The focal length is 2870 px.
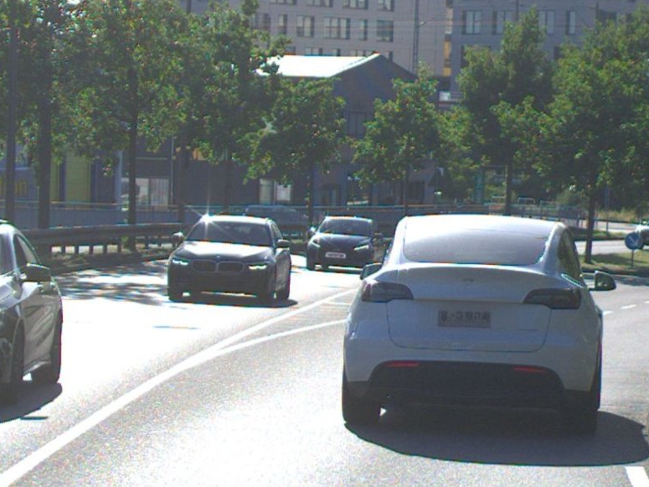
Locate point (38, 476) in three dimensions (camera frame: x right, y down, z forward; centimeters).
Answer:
(-168, 136, 1686)

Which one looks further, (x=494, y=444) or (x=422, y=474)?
(x=494, y=444)

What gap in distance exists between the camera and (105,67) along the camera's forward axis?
62.7 metres

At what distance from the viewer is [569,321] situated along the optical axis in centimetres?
2026

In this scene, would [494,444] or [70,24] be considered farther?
[70,24]

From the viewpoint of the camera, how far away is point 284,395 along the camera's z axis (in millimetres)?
25285

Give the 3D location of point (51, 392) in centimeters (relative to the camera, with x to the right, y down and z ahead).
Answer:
(-221, 120, 2327)

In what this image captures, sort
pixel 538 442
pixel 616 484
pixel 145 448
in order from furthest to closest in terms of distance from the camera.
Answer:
1. pixel 538 442
2. pixel 145 448
3. pixel 616 484

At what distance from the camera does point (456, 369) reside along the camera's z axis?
20.2m

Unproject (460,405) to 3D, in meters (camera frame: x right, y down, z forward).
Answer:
(0.97, 1.14, 20.43)

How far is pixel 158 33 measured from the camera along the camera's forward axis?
67.5 m

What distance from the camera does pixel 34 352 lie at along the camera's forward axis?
2297 centimetres

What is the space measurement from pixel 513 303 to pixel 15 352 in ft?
15.1

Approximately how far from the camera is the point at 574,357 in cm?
2026

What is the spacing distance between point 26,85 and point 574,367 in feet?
115

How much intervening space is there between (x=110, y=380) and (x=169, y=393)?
4.18 feet

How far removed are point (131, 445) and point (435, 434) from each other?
8.99ft

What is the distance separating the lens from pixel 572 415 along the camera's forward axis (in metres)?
20.5

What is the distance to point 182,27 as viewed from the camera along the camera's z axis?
218ft

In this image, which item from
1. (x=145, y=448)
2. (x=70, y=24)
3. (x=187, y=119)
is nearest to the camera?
(x=145, y=448)

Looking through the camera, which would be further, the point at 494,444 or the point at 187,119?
the point at 187,119

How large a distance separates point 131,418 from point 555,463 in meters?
4.20

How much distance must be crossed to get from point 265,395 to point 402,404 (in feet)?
16.1
